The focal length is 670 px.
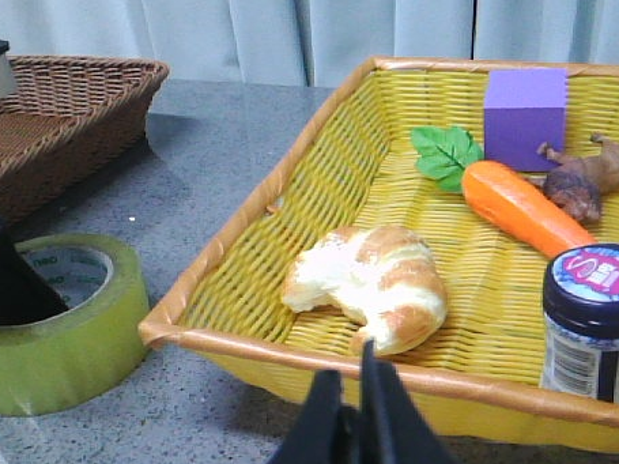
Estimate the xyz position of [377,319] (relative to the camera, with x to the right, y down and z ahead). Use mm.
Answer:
(36, 46, 351)

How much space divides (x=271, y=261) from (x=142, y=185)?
0.235m

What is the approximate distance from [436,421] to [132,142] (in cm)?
46.2

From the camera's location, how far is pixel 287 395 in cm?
33.6

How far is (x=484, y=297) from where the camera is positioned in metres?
0.408

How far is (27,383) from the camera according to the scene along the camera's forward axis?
1.167ft

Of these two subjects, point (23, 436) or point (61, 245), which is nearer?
point (23, 436)

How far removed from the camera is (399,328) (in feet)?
1.130

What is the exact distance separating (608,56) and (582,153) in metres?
0.202

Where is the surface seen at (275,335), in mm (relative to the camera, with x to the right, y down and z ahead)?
(-19, 59, 382)

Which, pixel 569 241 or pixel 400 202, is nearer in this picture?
pixel 569 241

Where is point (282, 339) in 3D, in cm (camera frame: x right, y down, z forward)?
(-1.5, 6.2, 38.5)

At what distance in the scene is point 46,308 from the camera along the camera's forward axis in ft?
1.245

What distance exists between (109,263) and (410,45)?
1.521 feet

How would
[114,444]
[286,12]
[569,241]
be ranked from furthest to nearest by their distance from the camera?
1. [286,12]
2. [569,241]
3. [114,444]

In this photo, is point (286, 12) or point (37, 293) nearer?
point (37, 293)

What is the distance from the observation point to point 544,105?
0.490m

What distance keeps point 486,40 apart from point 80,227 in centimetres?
45.0

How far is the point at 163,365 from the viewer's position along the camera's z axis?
39.4 centimetres

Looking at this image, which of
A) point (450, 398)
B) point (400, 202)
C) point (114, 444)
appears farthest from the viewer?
point (400, 202)

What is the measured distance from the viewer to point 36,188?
0.542 metres

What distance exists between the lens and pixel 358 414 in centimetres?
9.8

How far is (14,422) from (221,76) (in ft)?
1.842
